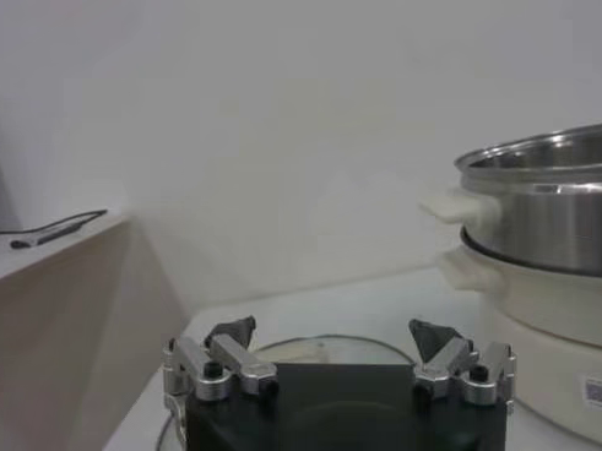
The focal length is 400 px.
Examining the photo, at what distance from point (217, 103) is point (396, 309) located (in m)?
0.44

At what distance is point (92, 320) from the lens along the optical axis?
2.563 feet

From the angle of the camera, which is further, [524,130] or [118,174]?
[118,174]

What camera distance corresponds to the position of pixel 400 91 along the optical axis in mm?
666

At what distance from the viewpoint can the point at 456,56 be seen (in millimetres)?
651

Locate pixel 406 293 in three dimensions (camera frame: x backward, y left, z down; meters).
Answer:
(-0.635, -0.168, 0.108)

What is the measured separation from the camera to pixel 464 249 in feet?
1.27

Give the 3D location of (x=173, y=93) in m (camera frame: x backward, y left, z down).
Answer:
(-0.686, 0.213, -0.221)

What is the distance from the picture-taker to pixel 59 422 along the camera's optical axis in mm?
833

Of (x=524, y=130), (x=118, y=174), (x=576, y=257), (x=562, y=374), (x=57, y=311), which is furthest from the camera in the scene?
(x=57, y=311)

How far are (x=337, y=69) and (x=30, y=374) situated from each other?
82.4 cm

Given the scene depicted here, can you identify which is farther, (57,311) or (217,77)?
(57,311)

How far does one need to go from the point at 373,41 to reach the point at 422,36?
0.263ft

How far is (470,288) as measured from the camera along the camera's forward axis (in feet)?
1.12

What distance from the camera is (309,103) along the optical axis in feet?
2.22

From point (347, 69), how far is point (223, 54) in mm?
205

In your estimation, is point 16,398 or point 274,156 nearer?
point 274,156

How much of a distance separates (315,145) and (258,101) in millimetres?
121

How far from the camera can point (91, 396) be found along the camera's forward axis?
2.682 feet

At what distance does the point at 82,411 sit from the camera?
0.82 metres

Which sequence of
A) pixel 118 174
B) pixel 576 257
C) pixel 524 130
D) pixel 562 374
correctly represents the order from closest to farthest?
pixel 576 257
pixel 562 374
pixel 524 130
pixel 118 174

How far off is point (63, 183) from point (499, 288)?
2.362 ft

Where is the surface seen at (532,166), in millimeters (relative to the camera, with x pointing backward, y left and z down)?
(-446, -264, -68)
